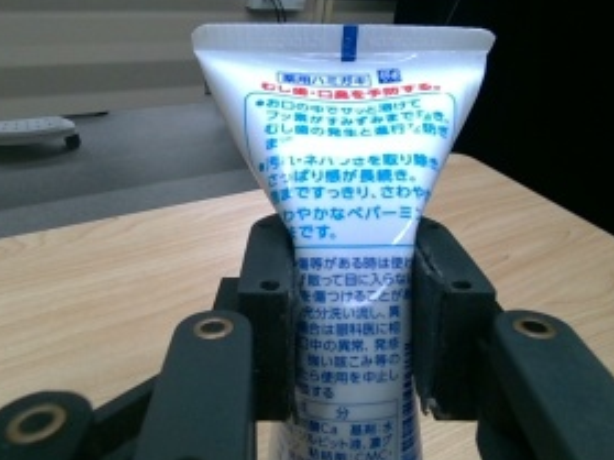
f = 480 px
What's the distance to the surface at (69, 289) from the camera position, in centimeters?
31.8 centimeters
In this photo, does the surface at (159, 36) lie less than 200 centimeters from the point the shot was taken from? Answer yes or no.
yes
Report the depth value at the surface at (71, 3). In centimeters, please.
106.4 centimeters
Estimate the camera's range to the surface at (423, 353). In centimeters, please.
8.4 centimeters
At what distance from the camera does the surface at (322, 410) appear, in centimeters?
8.6 centimeters
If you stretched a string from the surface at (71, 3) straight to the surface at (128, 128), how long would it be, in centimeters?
78.0 centimeters
